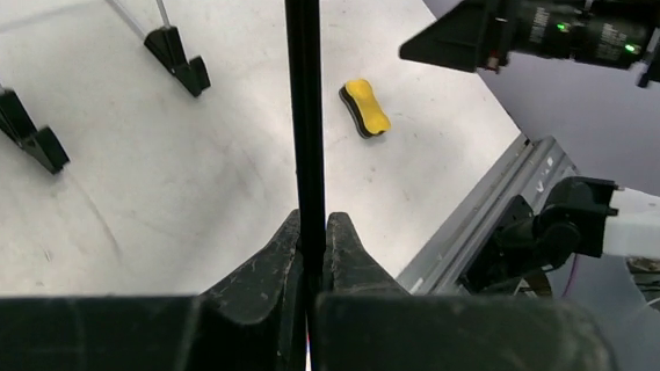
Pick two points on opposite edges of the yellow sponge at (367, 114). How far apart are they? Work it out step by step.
Physical span: about 7.3 cm
Endpoints: (350, 81), (378, 135)
Span in the image = sqrt((378 - 350)^2 + (135 - 81)^2) = 61 px
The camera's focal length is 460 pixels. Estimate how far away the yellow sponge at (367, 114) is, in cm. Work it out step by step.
Depth = focal length * physical span / span in the image = 460 * 7.3 / 61 = 55.0 cm
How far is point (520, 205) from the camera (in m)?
0.66
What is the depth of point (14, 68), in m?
0.36
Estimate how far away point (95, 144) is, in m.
0.37
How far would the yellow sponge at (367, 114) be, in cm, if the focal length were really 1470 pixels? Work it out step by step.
Depth = focal length * physical span / span in the image = 1470 * 7.3 / 61 = 175.9 cm
